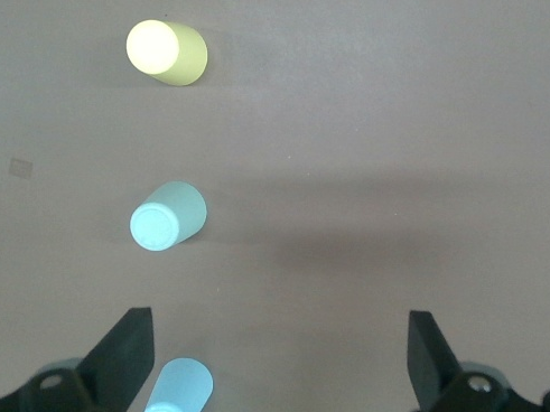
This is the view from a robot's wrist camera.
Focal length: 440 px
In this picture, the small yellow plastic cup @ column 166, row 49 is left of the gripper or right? Left
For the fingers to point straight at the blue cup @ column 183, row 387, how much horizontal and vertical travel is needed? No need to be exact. Left 146 millimetres, down 256 millimetres
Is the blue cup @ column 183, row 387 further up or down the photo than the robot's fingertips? Down
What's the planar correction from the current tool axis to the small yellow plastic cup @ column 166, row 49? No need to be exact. Left 138 millimetres, up 142 millimetres
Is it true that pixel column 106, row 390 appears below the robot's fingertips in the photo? Yes
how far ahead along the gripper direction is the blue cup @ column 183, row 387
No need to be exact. 336 millimetres
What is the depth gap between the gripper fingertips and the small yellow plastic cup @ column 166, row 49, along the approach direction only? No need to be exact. 297 millimetres
